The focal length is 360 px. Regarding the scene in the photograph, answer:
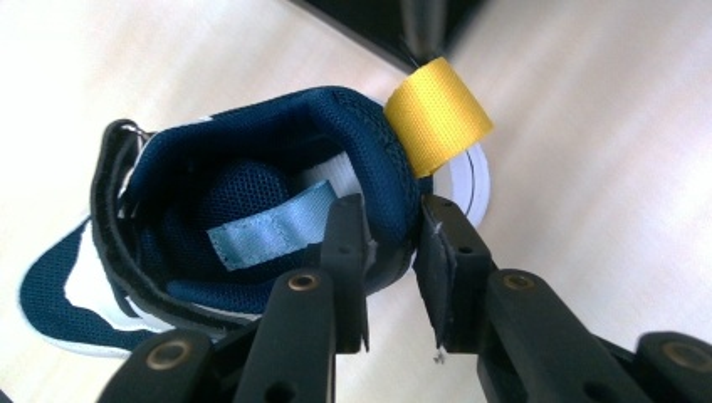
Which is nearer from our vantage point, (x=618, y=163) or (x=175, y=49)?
(x=618, y=163)

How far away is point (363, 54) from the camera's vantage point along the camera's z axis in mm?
194

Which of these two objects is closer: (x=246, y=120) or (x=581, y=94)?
(x=246, y=120)

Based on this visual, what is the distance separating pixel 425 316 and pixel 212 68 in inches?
7.12

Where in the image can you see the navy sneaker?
(252, 227)

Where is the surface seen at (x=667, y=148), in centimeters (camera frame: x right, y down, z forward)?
(14.6, -2.4, 16.8)

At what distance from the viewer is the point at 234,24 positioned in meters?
0.208

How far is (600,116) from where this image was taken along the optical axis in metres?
0.173

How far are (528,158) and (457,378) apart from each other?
11.4 cm

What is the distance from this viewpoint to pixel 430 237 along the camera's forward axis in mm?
92

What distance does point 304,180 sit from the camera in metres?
0.164

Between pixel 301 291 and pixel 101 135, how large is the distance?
0.701 ft

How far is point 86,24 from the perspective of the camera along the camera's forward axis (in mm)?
226

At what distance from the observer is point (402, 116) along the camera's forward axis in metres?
0.113

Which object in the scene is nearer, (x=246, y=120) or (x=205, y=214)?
(x=246, y=120)

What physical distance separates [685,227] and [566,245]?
51 millimetres

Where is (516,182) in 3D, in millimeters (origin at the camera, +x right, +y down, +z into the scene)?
(80, -9, 178)

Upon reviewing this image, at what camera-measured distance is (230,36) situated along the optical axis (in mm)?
208
